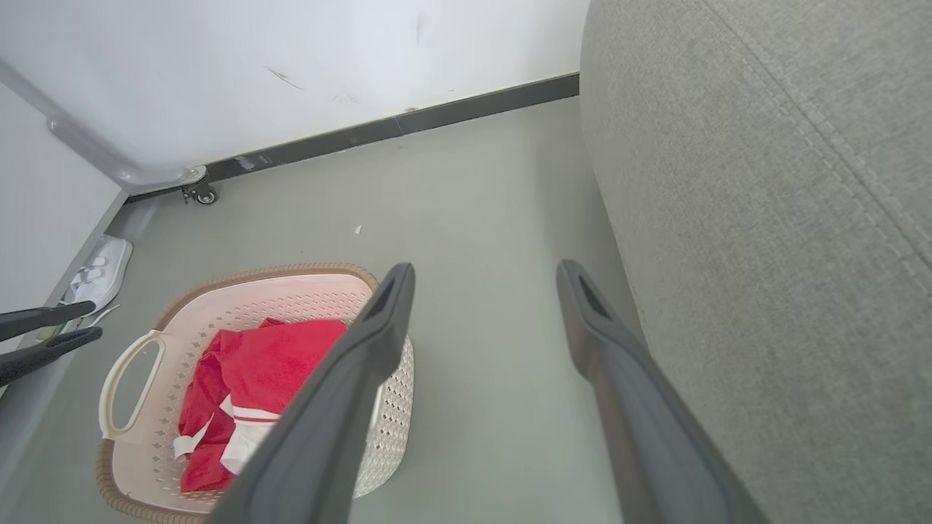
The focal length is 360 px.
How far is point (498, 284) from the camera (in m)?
0.49
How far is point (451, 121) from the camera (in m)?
0.70
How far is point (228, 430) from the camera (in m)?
0.37
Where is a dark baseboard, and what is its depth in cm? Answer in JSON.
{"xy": [558, 88], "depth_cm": 64.9}
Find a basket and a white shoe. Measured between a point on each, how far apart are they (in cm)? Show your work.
Basket: at (293, 293), depth ≈ 41.7 cm
White shoe: at (95, 284), depth ≈ 64.6 cm
Offset across the image ≈ 49.5 cm
Depth offset = 64.6 − 41.7 = 22.9 cm
Total distance = √(offset across the image² + depth offset²) = √(49.5² + 22.9²) = 54.5 cm
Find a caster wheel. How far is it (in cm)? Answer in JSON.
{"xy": [205, 199], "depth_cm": 73.7}
